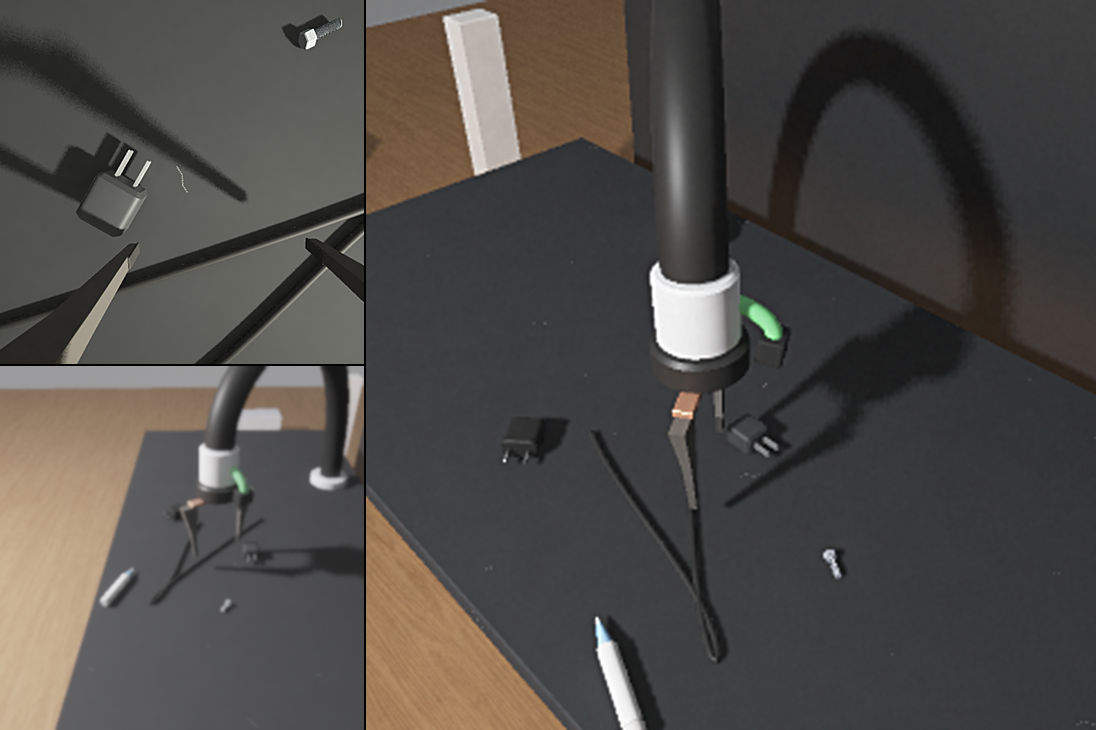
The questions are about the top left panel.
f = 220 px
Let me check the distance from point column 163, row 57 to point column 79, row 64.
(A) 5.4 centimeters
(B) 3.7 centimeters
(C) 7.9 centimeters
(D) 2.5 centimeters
A
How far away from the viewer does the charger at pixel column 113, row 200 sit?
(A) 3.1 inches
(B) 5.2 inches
B
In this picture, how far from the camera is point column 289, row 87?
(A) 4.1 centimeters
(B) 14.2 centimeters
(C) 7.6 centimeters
B
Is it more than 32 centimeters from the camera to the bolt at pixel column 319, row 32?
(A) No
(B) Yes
A
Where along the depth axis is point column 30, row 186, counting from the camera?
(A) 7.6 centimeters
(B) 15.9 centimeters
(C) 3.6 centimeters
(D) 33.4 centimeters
B
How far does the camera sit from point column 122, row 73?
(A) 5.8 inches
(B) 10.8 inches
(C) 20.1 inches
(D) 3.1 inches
A
